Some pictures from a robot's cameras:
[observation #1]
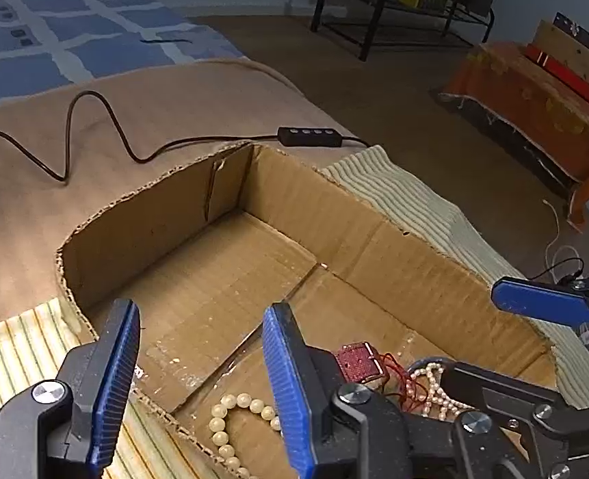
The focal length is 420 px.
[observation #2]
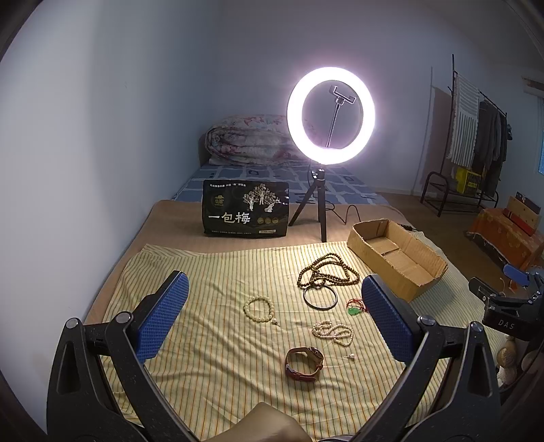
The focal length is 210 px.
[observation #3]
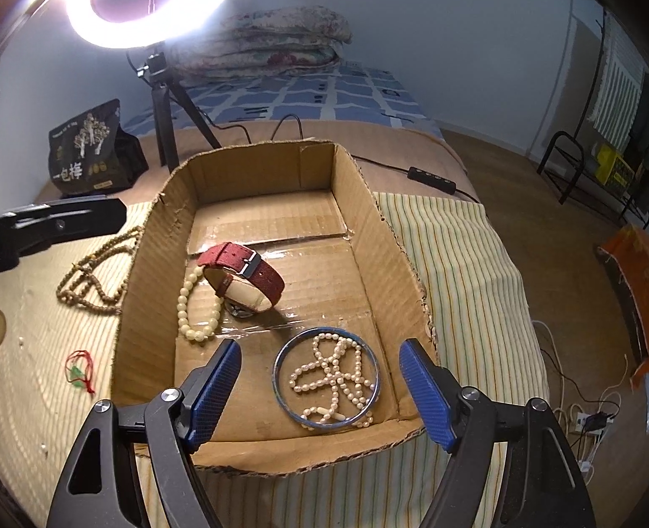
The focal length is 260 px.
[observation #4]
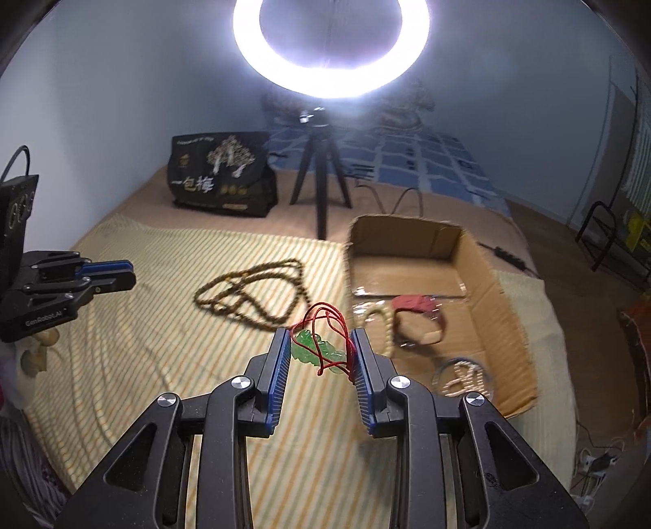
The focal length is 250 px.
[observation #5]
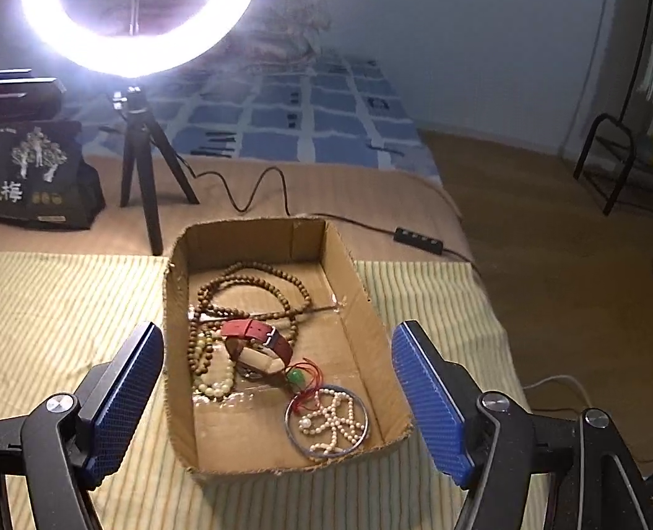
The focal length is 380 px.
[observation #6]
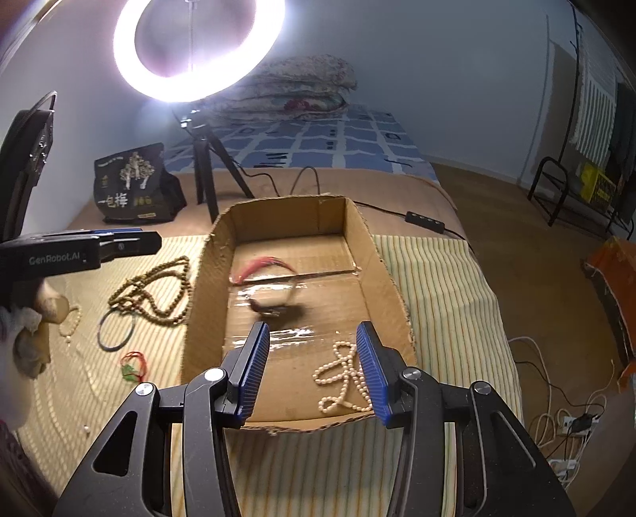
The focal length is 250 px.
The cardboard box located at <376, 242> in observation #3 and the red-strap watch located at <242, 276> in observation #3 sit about 3.8 inches from each other.
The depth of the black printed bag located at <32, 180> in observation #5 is 15.5 inches.
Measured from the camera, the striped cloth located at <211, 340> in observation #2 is 11.4 inches away.
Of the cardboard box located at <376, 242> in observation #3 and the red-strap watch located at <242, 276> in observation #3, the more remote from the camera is the cardboard box.
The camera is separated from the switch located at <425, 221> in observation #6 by 14.4 inches.
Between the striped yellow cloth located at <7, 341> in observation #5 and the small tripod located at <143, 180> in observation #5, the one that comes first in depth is the striped yellow cloth.
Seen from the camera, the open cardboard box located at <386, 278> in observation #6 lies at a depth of 8.6 inches.
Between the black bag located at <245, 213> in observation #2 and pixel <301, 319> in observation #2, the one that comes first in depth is pixel <301, 319> in observation #2.
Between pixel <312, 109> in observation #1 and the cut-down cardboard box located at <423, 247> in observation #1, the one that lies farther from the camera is pixel <312, 109> in observation #1.
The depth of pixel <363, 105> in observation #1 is 53.0 inches.
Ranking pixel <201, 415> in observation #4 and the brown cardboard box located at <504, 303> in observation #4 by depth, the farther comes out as the brown cardboard box located at <504, 303> in observation #4.
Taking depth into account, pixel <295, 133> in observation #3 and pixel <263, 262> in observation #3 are 12.9 inches apart.
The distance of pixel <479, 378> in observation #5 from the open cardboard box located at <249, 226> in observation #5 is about 11.6 inches.
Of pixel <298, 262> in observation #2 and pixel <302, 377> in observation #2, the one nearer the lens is pixel <302, 377> in observation #2.
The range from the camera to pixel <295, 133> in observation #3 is 15.8 inches.
